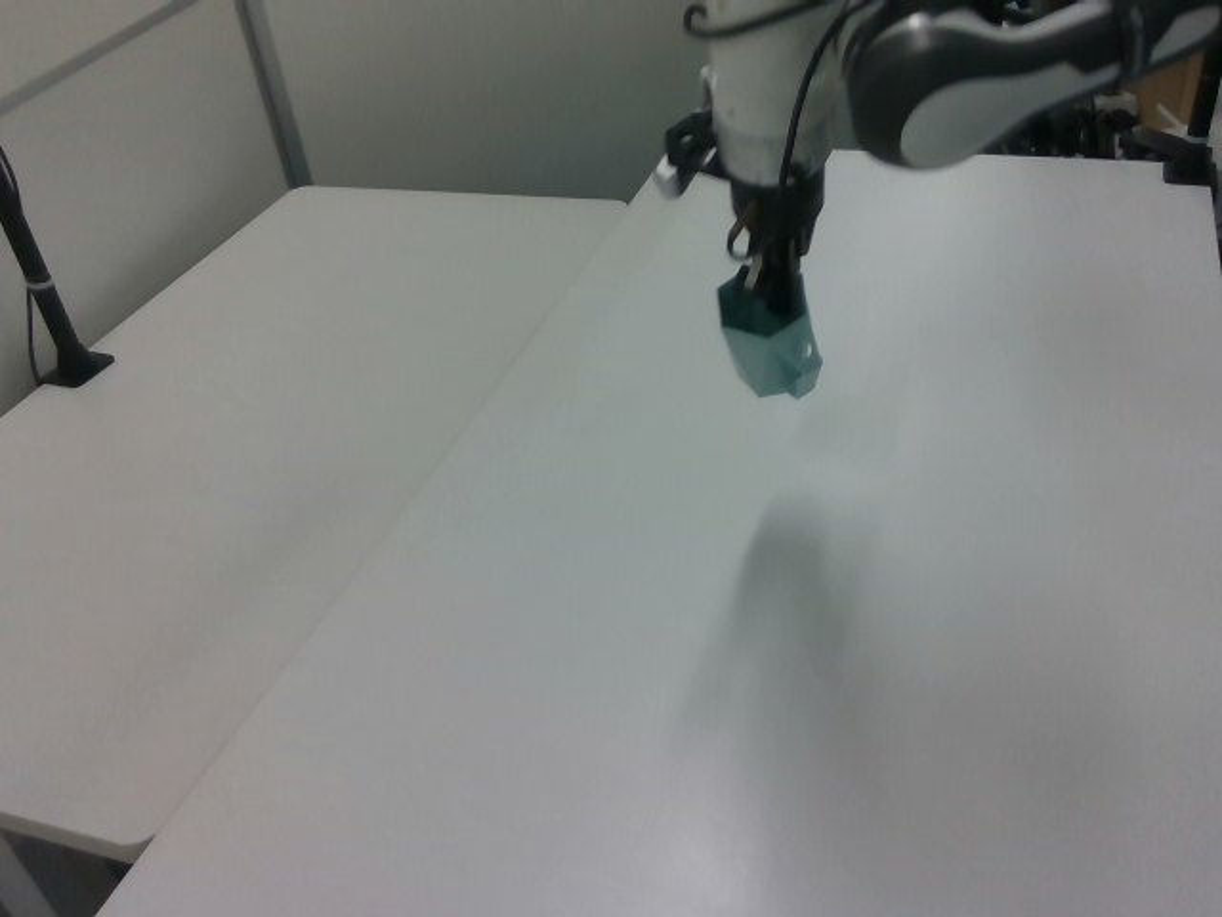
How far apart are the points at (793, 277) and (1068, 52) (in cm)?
34.0
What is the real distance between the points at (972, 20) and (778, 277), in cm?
30.3
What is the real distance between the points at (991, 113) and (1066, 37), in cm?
6.0
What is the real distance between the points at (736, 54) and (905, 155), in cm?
13.5
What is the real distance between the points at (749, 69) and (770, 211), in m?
0.14
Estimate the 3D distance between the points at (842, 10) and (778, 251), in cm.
21.6
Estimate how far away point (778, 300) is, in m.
1.02
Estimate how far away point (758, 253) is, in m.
0.94
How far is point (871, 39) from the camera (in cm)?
74.2
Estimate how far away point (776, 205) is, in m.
0.89
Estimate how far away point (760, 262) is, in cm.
94.3
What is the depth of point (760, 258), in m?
0.94
